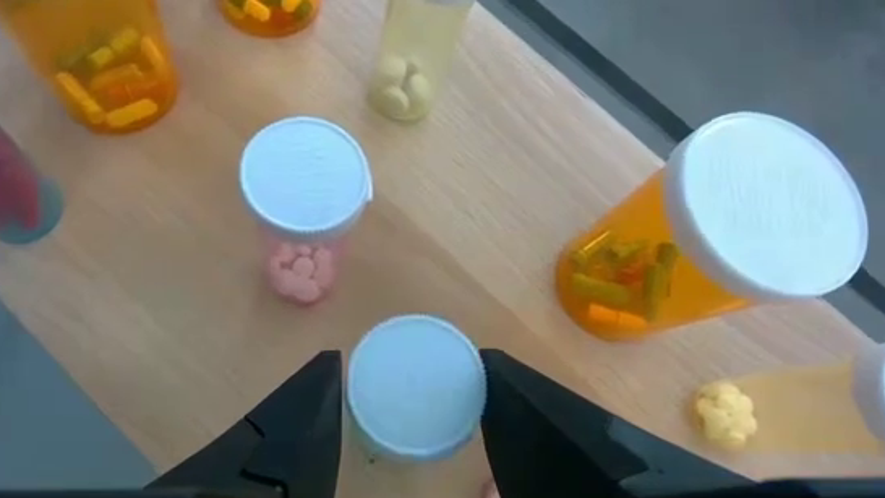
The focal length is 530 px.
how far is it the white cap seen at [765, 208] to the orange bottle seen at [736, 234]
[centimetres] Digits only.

1.1

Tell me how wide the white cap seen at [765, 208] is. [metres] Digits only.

0.045

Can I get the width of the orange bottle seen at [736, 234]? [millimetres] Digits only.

42

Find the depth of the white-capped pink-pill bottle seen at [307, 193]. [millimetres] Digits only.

105

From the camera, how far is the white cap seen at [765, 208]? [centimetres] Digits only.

11.4

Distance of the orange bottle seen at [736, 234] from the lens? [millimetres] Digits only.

111

